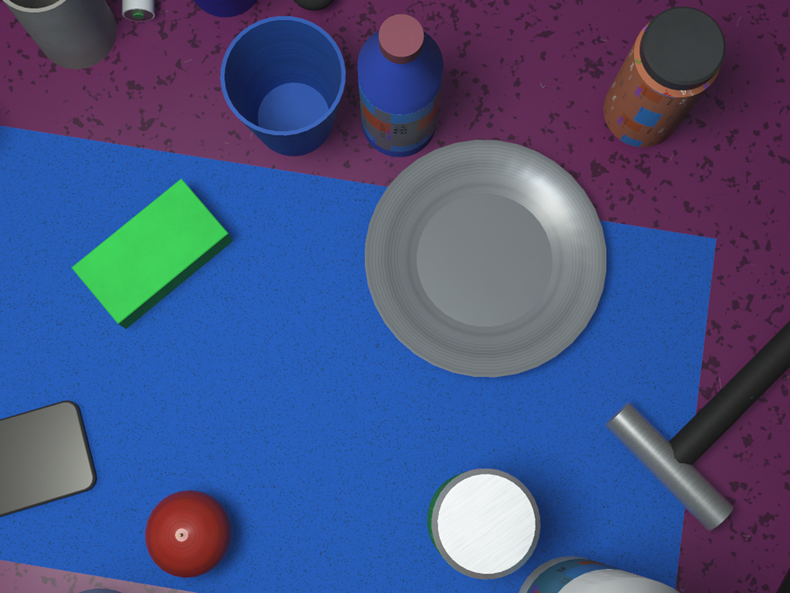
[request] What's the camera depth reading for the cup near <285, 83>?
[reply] ~94.0 cm
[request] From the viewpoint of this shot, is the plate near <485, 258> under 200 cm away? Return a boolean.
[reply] True
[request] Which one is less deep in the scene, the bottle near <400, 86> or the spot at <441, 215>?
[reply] The bottle near <400, 86>
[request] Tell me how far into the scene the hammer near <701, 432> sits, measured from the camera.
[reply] ~87.3 cm
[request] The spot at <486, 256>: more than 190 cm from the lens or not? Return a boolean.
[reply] False
